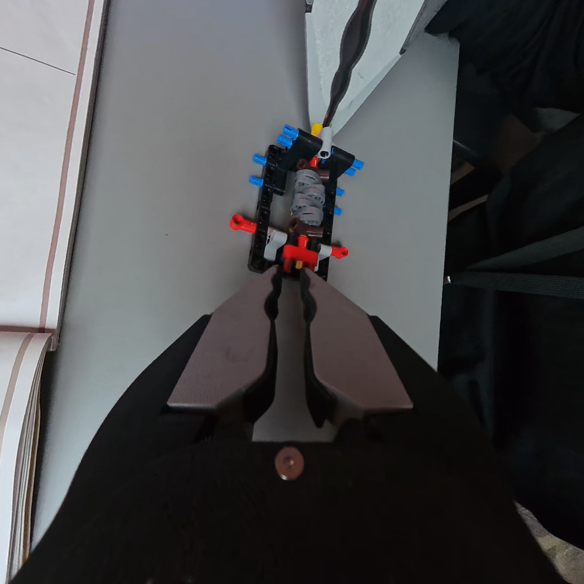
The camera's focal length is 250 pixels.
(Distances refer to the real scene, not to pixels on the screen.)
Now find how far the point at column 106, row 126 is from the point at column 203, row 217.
The direct distance between the point at column 203, row 217 and the point at column 106, row 126 works out to 2.7 in.
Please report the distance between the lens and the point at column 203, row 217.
From the lens, the point at column 203, row 217 is about 6.0 in away.
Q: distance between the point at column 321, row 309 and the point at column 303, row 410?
The estimated distance from the point at column 303, row 410 to the point at column 321, row 309 is 4.2 in.
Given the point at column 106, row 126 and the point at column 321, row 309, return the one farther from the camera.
Of the point at column 106, row 126 and the point at column 321, row 309, the one sitting further away is the point at column 106, row 126.
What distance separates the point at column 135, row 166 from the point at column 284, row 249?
The point at column 284, row 249 lies at a distance from the point at column 135, row 166 of about 3.8 in.
